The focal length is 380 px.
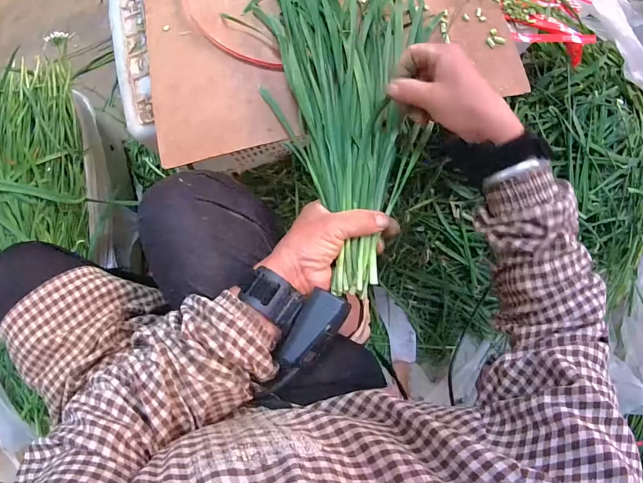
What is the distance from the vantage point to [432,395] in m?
0.782

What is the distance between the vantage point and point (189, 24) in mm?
378

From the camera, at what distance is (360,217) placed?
336 mm

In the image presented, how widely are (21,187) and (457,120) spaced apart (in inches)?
21.55

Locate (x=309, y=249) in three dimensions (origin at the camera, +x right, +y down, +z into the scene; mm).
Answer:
(-10, 7, 327)

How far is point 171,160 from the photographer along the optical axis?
392 mm

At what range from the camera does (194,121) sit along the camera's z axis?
15.53 inches

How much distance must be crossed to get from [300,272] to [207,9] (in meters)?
0.327

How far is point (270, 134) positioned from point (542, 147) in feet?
1.514

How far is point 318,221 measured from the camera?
33.8 cm

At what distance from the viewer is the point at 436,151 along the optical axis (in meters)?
0.617

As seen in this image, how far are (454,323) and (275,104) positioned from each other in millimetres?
558

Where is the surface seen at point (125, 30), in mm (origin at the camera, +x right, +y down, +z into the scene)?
(-250, -269, 386)

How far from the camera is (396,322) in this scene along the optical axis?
2.464 feet

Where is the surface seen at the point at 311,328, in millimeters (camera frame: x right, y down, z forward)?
(-7, 72, 308)

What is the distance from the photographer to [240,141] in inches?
15.52
